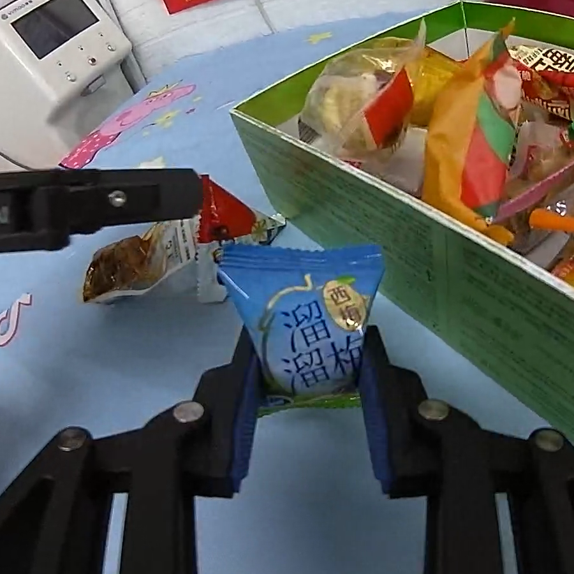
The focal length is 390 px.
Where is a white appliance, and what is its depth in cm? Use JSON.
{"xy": [39, 80], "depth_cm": 48.9}
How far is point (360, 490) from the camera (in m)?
0.115
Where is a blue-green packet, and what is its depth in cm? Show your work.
Position in the image: (301, 304)
Endpoints: (300, 406), (301, 250)
Size in the image = sqrt((301 - 300)^2 + (406 - 250)^2) = 156 px
Real size ≈ 4.7 cm
Depth = focal length * real size / size in the image = 390 * 4.7 / 156 = 11.8 cm
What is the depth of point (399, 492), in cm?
6.5
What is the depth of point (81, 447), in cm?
6.2
